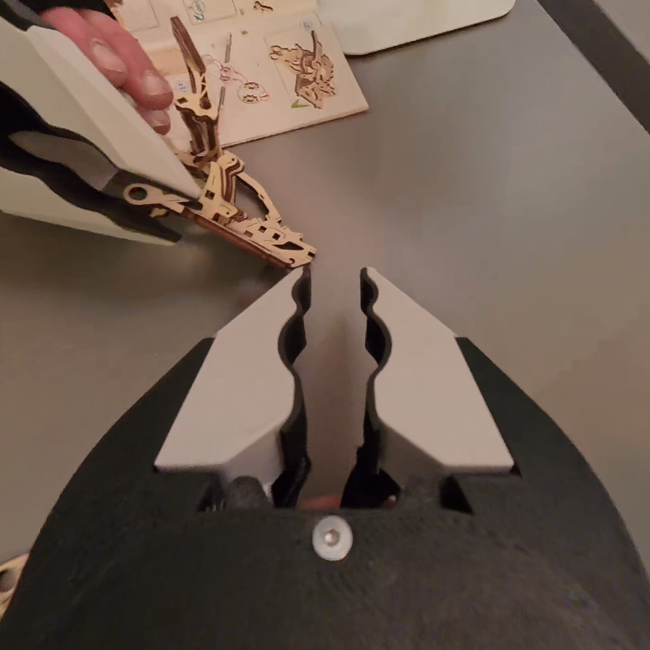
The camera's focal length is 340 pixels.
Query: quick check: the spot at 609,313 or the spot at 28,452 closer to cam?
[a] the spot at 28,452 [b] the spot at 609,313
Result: [a] the spot at 28,452
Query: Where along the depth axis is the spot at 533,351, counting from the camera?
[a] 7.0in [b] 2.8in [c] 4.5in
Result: [a] 7.0in
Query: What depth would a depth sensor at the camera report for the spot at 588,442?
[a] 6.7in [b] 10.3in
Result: [a] 6.7in
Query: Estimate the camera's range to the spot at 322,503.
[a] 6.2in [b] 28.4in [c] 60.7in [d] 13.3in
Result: [a] 6.2in
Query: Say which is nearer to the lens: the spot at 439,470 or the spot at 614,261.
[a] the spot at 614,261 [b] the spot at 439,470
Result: [b] the spot at 439,470
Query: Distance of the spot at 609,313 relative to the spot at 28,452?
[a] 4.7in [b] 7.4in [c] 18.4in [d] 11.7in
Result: [d] 11.7in
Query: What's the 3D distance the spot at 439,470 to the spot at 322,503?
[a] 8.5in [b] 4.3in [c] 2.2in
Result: [b] 4.3in
